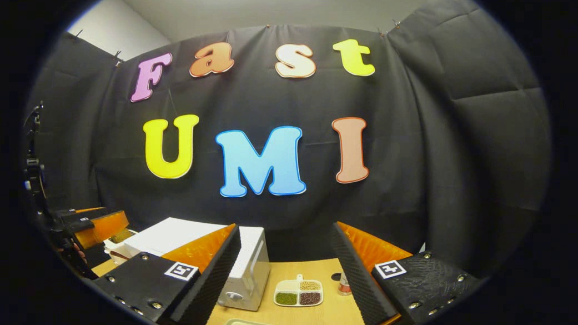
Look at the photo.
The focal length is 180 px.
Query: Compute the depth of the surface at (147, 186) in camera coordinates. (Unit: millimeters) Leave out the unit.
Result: 668
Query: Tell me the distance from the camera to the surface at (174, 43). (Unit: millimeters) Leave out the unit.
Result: 659
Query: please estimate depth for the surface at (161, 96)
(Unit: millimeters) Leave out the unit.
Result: 670
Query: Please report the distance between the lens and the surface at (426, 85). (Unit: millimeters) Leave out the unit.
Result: 553
